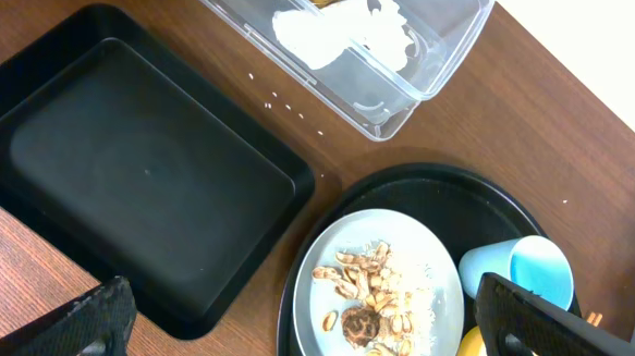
Right now, the bowl at 370,226 is 285 mm from the gripper tips.
With respect to the fingers, the shallow black tray at 112,150 is located on the left.
The along-axis distance from the fingertips to the shallow black tray at 112,150 works out to 232 mm.
